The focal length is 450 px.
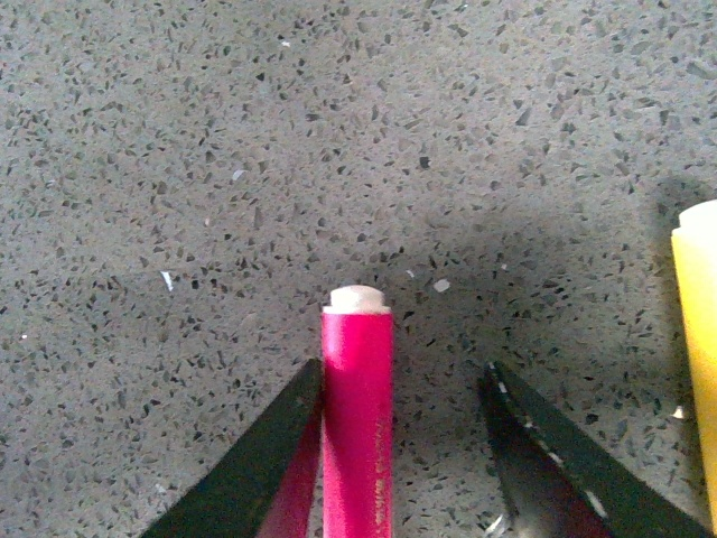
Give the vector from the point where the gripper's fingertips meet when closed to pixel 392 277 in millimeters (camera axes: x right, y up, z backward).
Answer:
(0, 22, -6)

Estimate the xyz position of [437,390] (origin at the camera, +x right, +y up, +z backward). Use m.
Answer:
(0.018, -0.027, -0.103)

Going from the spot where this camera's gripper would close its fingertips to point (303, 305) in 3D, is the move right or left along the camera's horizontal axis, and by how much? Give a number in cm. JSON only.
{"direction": "left", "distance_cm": 2.2}

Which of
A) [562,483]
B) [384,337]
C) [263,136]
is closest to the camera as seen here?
[562,483]

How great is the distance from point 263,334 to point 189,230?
3.4 centimetres

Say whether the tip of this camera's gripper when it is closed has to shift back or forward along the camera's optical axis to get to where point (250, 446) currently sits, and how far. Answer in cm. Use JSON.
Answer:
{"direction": "back", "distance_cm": 3.0}

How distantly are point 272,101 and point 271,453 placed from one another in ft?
0.281

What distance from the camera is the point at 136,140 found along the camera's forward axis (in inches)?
4.74

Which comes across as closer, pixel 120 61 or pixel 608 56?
pixel 608 56

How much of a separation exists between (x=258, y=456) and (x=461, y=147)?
8.0 centimetres

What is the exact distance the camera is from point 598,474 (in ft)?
0.213

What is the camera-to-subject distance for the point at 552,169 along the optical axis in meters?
0.102

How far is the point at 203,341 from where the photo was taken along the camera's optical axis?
4.47 inches

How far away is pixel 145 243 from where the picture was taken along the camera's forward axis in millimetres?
118

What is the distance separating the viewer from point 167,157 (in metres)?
0.118

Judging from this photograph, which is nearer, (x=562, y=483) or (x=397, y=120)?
(x=562, y=483)

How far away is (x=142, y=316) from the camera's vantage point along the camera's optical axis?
0.383ft

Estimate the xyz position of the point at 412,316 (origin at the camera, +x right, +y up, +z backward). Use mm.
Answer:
(13, -10, -105)

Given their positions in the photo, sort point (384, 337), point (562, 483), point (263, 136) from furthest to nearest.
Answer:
1. point (263, 136)
2. point (384, 337)
3. point (562, 483)

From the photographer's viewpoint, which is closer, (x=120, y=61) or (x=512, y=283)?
(x=512, y=283)

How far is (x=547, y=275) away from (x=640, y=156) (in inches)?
1.32

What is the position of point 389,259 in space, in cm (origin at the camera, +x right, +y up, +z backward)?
(0.7, 0.4, -10.7)

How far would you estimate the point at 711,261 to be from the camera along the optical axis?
0.280 ft

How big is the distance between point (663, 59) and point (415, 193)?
6.3 cm

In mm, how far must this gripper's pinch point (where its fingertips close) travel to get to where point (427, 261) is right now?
27

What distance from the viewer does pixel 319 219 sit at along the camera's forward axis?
0.362 ft
